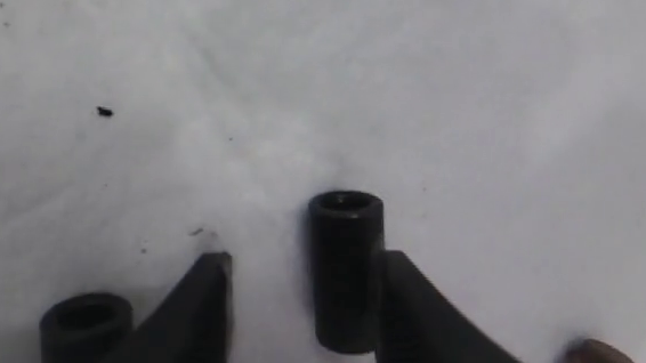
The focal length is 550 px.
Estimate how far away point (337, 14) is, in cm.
12.7
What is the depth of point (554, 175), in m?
0.16
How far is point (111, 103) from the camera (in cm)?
11.4
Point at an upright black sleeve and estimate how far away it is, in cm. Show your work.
Location: (346, 266)
Endpoints: (344, 191), (344, 353)
Size in the image = 353 - 191 = 162 px
Actual size: about 3.8 cm
Depth = focal length * actual size / size in the image = 550 * 3.8 / 162 = 12.9 cm
